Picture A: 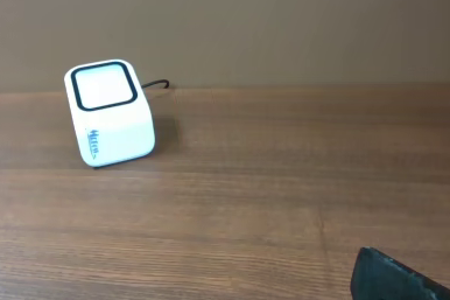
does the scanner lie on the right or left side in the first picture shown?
Left.
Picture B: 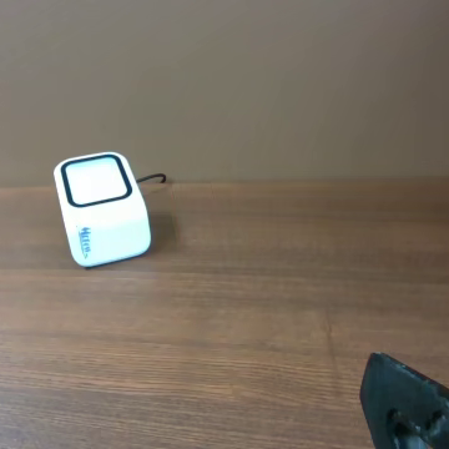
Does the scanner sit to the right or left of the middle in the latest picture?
Left.
